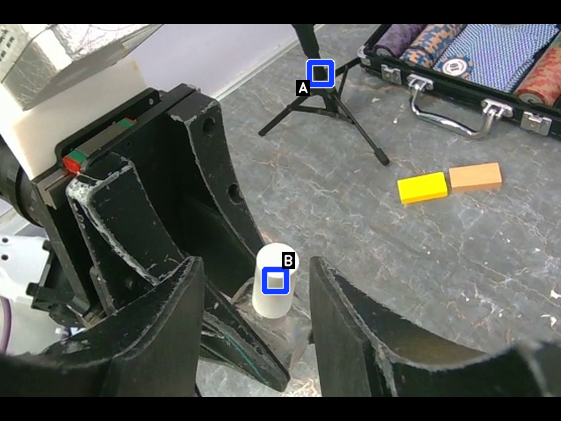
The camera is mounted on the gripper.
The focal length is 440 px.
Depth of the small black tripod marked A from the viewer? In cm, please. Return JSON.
{"estimate_cm": 52}
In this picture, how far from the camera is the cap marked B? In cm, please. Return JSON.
{"estimate_cm": 16}
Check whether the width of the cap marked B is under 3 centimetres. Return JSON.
{"estimate": true}
